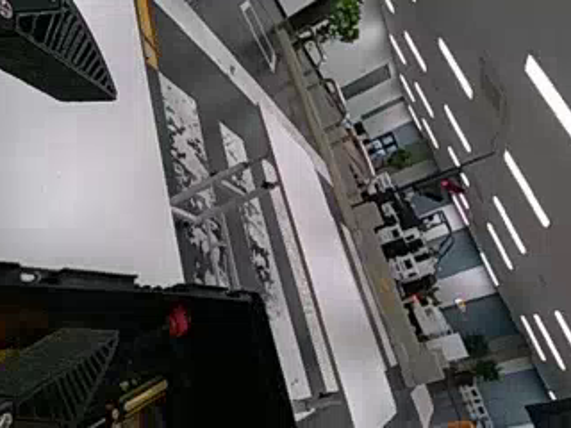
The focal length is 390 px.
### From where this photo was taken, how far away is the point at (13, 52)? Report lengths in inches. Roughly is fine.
5

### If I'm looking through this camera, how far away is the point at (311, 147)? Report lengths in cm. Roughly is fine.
645

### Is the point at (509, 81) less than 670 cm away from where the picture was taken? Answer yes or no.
yes

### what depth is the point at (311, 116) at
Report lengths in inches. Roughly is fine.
279

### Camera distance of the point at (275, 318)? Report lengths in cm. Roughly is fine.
263

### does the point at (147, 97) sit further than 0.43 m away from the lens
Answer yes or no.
yes

